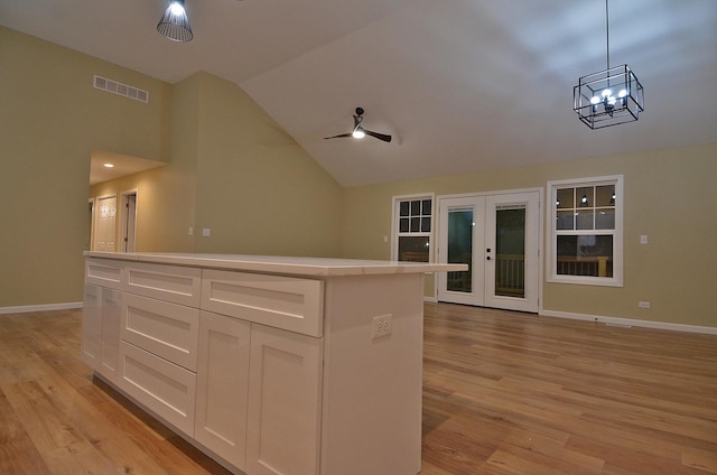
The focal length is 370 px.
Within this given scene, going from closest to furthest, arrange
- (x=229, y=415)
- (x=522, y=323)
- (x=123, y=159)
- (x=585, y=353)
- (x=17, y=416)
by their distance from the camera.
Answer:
(x=229, y=415) < (x=17, y=416) < (x=585, y=353) < (x=522, y=323) < (x=123, y=159)

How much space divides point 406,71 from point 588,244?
12.1ft

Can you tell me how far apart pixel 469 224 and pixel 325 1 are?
424 cm

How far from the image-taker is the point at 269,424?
4.21 ft

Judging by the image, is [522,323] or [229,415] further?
[522,323]

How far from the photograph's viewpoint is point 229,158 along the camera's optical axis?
623cm

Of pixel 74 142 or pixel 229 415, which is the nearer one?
pixel 229 415

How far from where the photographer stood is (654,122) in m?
4.64

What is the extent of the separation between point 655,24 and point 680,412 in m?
3.61

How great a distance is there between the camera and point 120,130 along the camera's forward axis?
18.9 feet

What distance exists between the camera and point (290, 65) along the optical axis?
18.8ft

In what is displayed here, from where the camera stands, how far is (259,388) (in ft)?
4.32

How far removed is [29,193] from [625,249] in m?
8.22

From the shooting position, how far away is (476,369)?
2998 millimetres

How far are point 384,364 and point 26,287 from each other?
19.2ft

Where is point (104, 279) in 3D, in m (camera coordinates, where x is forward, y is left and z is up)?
(2.34, 1.61, -0.27)

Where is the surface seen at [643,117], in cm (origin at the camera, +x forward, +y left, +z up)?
(463, -357, 151)

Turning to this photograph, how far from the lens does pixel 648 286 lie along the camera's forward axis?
4.94 meters

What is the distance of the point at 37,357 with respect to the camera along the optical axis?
2.99m

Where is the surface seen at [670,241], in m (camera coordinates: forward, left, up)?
(4.83, -4.08, -0.05)

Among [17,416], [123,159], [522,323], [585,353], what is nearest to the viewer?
[17,416]

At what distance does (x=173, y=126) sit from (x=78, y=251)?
2.45 m

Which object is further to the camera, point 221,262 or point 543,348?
point 543,348
